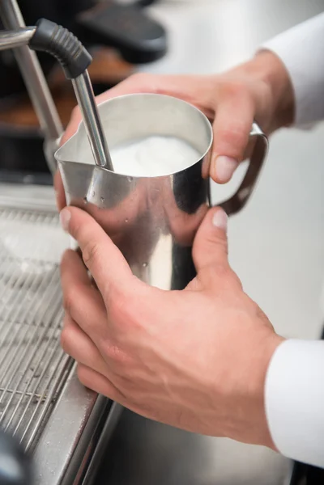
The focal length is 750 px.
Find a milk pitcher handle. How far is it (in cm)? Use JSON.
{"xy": [249, 173], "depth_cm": 47.1}
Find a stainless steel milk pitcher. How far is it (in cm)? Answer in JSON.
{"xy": [152, 199], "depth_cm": 40.2}
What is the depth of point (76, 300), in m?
0.43
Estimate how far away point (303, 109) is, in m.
0.58
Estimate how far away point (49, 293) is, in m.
0.49
